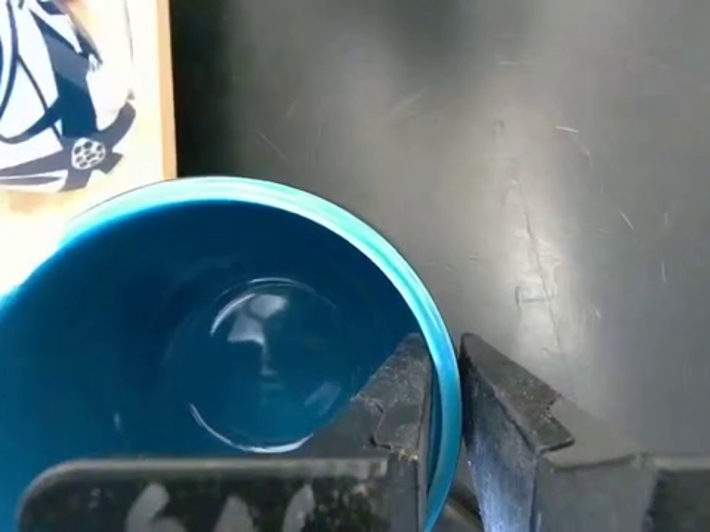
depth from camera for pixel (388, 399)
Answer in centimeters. 7.1 cm
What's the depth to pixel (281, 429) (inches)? 5.6 in
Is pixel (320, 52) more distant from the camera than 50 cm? No
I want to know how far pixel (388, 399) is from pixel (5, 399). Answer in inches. 3.2 in
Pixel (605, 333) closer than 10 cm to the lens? No
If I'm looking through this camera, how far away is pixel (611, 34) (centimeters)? 22.5 cm
